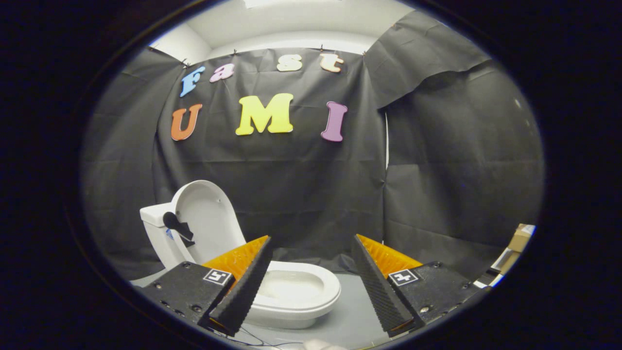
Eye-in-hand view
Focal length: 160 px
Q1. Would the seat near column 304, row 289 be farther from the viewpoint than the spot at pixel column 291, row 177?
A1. no

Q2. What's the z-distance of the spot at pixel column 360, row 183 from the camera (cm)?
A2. roughly 107.5 cm

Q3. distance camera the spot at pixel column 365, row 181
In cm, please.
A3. roughly 105.1 cm

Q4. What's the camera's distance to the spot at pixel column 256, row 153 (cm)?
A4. roughly 96.8 cm

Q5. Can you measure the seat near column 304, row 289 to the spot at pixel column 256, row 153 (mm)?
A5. roughly 928 mm

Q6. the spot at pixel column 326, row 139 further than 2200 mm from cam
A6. no

